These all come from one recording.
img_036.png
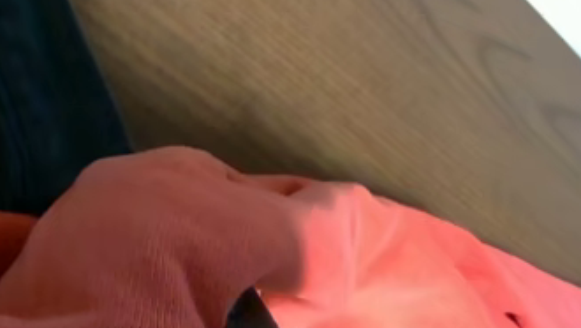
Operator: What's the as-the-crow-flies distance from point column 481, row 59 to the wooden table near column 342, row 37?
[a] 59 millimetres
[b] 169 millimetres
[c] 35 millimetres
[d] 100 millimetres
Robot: [b] 169 millimetres
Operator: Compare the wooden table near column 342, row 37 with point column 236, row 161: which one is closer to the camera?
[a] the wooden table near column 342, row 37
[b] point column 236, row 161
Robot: [b] point column 236, row 161
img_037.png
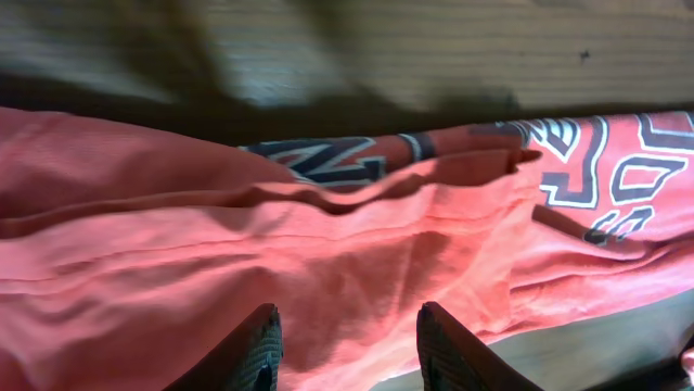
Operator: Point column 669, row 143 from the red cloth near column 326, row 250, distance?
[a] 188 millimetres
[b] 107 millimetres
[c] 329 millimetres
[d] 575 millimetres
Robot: [a] 188 millimetres
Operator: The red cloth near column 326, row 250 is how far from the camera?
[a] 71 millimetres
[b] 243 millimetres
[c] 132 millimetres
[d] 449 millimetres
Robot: [c] 132 millimetres
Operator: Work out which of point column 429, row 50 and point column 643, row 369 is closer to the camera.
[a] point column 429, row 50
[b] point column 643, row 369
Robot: [a] point column 429, row 50
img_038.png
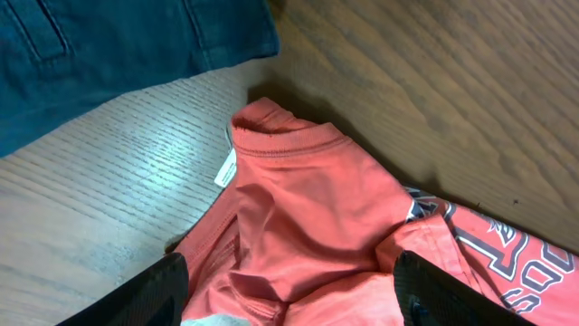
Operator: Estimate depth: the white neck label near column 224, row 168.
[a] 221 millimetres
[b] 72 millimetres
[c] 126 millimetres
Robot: [a] 221 millimetres
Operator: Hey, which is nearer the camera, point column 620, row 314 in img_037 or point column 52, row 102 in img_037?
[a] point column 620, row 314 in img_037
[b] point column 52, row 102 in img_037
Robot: [b] point column 52, row 102 in img_037
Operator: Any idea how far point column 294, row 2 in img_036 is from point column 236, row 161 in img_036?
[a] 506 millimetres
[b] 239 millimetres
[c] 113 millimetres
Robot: [c] 113 millimetres
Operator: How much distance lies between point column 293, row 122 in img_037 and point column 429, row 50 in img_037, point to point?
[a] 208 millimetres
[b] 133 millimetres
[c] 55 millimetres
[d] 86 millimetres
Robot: [c] 55 millimetres
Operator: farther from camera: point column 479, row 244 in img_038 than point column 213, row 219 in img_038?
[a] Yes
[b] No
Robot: [a] Yes
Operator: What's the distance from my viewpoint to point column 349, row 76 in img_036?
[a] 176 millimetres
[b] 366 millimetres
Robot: [b] 366 millimetres
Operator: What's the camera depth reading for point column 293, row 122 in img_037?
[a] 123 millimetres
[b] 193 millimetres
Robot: [a] 123 millimetres
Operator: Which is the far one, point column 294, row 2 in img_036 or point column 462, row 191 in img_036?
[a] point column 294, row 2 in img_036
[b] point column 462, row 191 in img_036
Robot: [b] point column 462, row 191 in img_036
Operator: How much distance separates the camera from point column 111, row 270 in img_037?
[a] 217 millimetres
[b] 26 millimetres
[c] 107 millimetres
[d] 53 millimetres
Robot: [c] 107 millimetres
